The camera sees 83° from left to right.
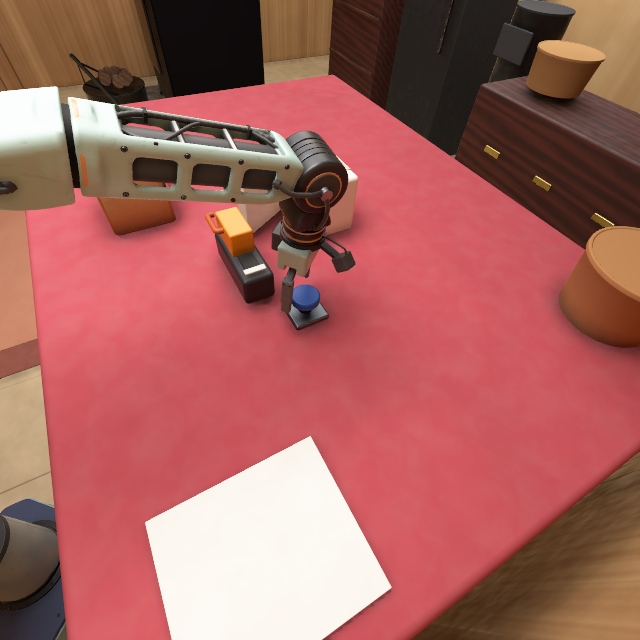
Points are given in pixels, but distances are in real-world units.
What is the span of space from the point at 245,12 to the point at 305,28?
165.8 cm

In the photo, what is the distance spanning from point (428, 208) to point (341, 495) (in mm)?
699

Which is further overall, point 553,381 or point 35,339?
point 35,339

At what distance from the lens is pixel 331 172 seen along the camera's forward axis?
422mm

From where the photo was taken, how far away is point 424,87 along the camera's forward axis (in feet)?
8.202

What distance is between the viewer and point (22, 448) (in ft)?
4.406

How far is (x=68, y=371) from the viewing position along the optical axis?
0.562m

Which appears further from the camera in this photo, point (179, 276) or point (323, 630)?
point (179, 276)

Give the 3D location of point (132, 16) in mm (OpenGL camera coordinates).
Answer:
(-1685, 2728, -3214)

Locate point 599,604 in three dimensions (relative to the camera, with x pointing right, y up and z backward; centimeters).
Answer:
(36.1, -36.8, -46.2)

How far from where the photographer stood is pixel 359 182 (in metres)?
0.942

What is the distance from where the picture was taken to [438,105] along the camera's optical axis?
246.8cm

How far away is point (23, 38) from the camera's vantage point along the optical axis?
2988mm

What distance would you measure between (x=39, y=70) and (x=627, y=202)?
444.1 centimetres

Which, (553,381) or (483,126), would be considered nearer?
(553,381)

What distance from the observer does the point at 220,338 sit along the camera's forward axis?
61.5 cm

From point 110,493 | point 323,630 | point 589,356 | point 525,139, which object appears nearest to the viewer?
point 323,630

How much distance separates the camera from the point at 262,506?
455 millimetres

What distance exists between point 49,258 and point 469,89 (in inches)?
110.88

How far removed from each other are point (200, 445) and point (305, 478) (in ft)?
0.508

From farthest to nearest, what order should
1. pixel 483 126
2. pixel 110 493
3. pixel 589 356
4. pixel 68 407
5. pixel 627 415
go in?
pixel 483 126, pixel 589 356, pixel 627 415, pixel 68 407, pixel 110 493

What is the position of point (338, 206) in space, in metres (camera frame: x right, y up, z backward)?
(0.039, 0.237, -0.747)

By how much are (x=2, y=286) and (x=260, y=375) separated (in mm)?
1963
